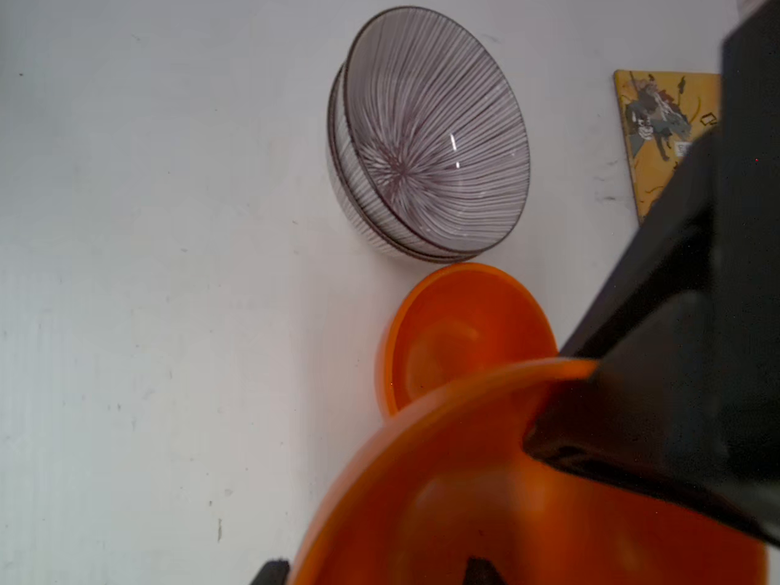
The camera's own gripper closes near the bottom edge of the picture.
### Work out how far left or right the orange bowl at <468, 324> is from the claw.
5.5 cm right

### The orange bowl at <468, 324> — depth?
24.6 cm

